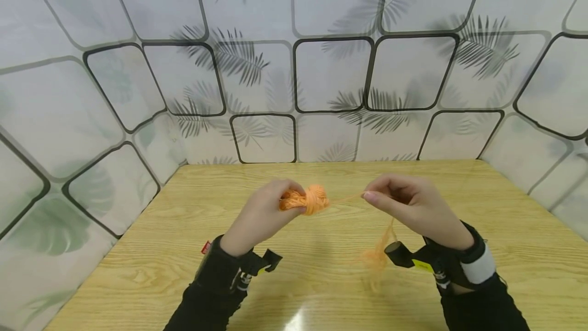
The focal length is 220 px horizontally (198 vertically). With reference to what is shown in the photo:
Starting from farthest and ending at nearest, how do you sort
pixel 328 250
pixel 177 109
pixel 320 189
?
pixel 177 109 → pixel 328 250 → pixel 320 189

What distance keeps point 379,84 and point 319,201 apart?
423 millimetres

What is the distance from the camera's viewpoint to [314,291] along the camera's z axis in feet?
1.29

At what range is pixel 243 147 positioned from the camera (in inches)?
27.89

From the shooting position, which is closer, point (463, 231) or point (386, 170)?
point (463, 231)

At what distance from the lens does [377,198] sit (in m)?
0.24

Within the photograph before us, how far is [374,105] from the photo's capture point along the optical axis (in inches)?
24.16

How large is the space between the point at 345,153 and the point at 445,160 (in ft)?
1.04

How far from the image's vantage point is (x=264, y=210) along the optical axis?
11.25 inches

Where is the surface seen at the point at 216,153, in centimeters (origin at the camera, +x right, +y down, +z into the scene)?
(-25.1, -4.0, 72.1)

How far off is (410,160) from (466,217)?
260mm

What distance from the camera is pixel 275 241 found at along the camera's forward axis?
0.48m

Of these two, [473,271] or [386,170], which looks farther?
[386,170]

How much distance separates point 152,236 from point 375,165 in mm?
644

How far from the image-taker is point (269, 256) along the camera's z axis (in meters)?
0.32

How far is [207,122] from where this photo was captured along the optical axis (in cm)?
64.0

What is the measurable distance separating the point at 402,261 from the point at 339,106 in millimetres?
463

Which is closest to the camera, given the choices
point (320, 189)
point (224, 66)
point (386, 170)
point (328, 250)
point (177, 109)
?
point (320, 189)

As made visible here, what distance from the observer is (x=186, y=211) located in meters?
0.57

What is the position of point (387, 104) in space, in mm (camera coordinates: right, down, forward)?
(261, -186, 608)

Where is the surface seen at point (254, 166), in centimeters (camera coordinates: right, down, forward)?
(-13.0, 0.6, 73.8)

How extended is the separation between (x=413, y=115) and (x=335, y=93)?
24.1 centimetres

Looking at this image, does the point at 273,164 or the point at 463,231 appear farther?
the point at 273,164
